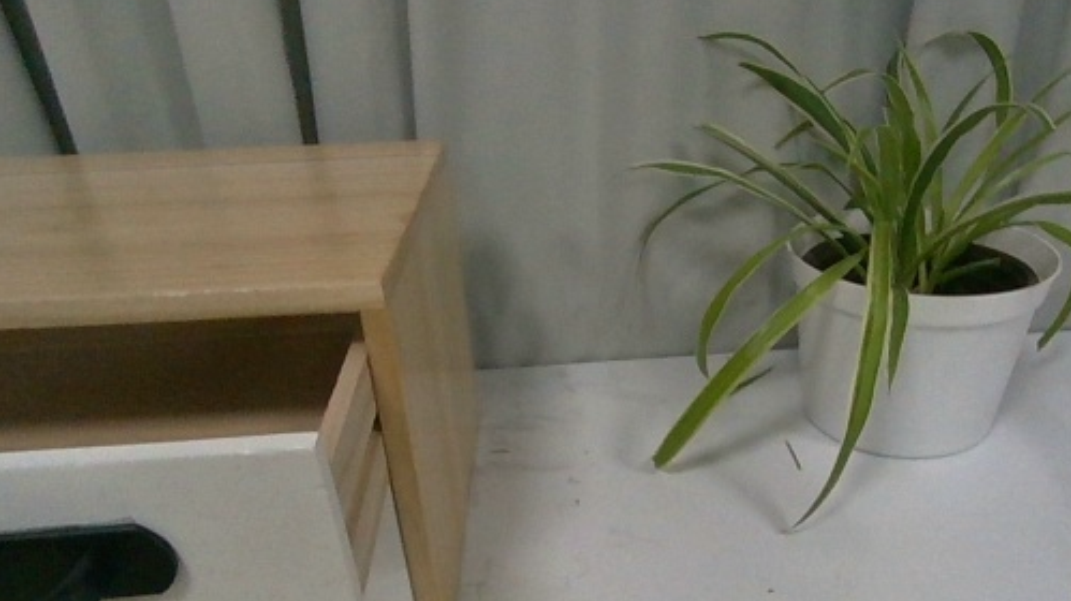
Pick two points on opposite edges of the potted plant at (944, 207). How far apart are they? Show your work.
Physical size ~ 29.0 cm
Edge pixels: (943, 37), (947, 451)
Size in pixels = sqrt((947 - 943)**2 + (451 - 37)**2) = 414 px
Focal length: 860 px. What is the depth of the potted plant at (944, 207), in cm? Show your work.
Distance = focal length * physical size / size in pixels = 860 * 29.0 / 414 = 60.2 cm
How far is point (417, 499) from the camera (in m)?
0.390
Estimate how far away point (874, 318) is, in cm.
49.2
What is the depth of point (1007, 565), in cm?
50.3
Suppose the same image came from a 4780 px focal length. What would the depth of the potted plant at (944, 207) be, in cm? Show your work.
Distance = focal length * physical size / size in pixels = 4780 * 29.0 / 414 = 334.8 cm
